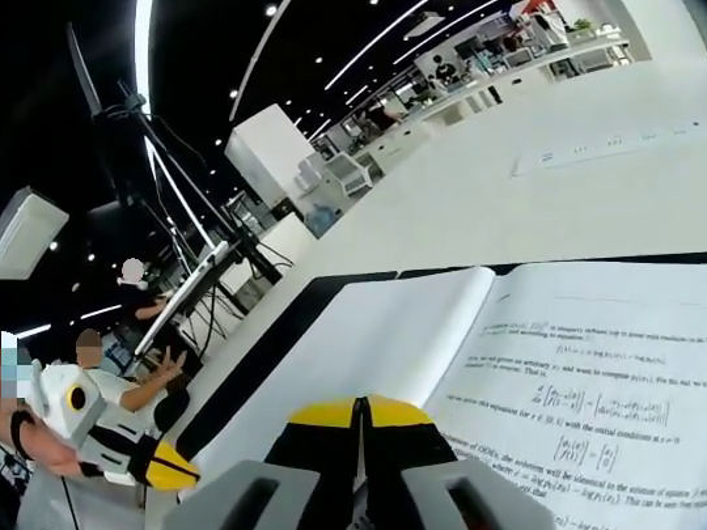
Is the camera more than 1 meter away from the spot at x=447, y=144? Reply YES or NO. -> NO
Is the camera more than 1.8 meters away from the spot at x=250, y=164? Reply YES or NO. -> YES
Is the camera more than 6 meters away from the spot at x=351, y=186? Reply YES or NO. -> NO
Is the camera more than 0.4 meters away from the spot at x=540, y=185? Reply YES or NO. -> NO
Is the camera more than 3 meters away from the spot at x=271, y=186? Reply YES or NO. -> YES
